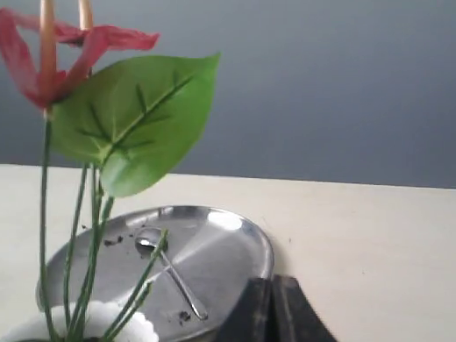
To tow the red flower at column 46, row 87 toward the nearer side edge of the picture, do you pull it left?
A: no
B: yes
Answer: B
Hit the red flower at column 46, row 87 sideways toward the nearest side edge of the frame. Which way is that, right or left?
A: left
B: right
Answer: A
